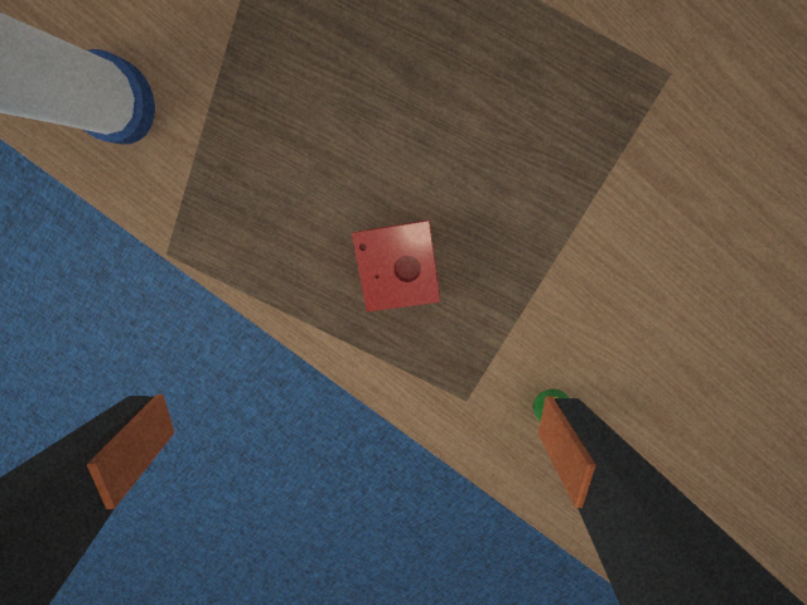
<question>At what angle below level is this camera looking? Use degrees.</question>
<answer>74</answer>
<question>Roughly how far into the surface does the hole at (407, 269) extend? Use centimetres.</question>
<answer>2.0</answer>
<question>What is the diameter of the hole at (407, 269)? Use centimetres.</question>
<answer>2.9</answer>
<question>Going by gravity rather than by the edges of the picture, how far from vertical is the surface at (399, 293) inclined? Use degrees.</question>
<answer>90</answer>
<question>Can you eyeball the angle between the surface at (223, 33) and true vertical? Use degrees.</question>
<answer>90</answer>
